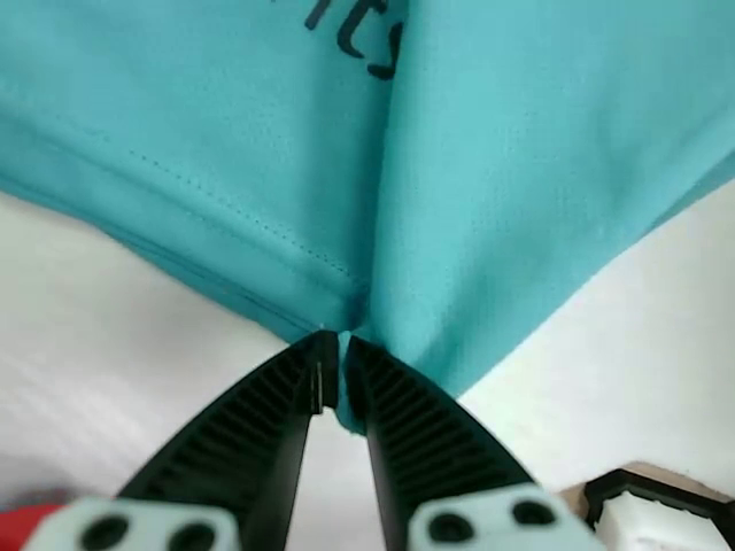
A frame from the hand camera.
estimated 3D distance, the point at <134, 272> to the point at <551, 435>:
14.6 cm.
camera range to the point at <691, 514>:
20.7 cm.
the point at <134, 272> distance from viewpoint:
14.0 cm.
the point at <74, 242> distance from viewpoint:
13.5 cm.
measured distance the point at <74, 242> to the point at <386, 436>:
9.6 cm.
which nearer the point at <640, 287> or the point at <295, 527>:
The point at <640, 287>.
